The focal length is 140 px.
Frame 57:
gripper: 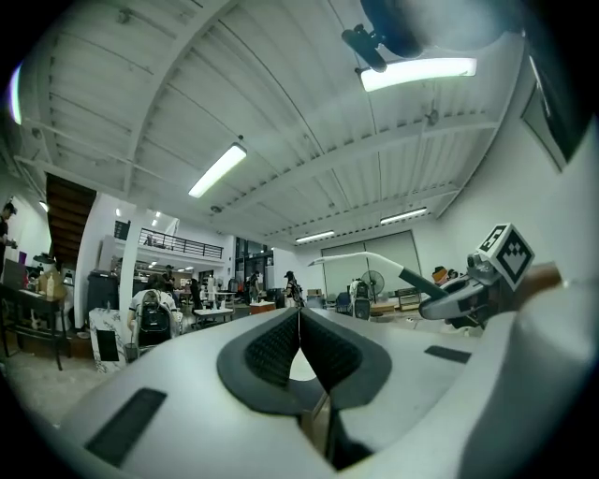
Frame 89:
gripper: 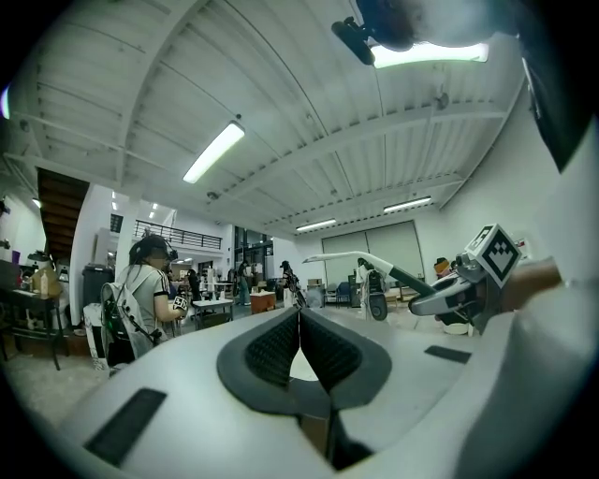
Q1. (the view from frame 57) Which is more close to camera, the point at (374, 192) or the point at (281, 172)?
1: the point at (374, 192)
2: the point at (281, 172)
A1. 2

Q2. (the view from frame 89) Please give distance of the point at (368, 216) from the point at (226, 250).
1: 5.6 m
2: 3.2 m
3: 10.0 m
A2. 1

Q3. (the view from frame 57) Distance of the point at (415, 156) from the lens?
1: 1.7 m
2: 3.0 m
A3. 1

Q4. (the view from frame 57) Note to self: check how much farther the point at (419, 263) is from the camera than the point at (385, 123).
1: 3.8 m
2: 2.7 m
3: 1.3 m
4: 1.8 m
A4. 2

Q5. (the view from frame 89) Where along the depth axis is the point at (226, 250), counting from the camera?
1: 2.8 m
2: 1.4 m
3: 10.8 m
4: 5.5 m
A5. 4

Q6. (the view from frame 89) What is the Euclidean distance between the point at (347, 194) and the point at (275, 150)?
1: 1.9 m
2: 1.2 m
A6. 1

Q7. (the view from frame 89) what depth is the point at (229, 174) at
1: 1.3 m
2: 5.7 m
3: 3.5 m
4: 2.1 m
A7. 4

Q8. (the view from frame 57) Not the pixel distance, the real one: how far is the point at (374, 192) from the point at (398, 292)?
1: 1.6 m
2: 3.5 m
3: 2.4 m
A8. 2

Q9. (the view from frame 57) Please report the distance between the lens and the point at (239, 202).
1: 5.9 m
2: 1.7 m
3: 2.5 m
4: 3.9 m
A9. 3

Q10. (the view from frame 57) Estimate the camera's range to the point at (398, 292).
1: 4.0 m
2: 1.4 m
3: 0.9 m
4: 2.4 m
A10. 1

